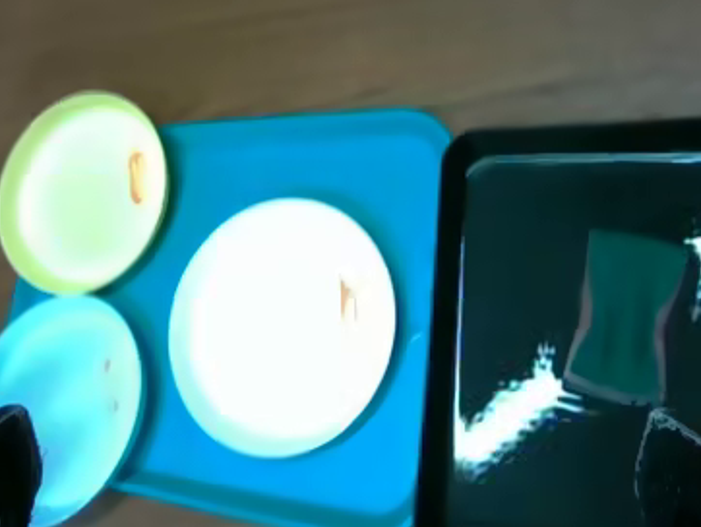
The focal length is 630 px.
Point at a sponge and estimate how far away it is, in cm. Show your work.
Pixel: (636, 264)
Opposite edges: (611, 400), (639, 237)
Size in pixels = √((639 - 611)² + (400 - 237)²) = 165 px
Actual size ≈ 10.2 cm
Depth = focal length · actual size / size in pixels = 630 · 10.2 / 165 = 38.9 cm
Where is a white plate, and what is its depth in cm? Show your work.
Pixel: (283, 320)
Opposite edges: (281, 200), (281, 456)
Size in pixels = 456 - 200 = 256 px
Actual size ≈ 18.8 cm
Depth = focal length · actual size / size in pixels = 630 · 18.8 / 256 = 46.3 cm
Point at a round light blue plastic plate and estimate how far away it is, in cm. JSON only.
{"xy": [62, 369], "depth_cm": 54.4}
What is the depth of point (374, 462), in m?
0.422
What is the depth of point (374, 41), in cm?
53.3
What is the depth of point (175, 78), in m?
0.613
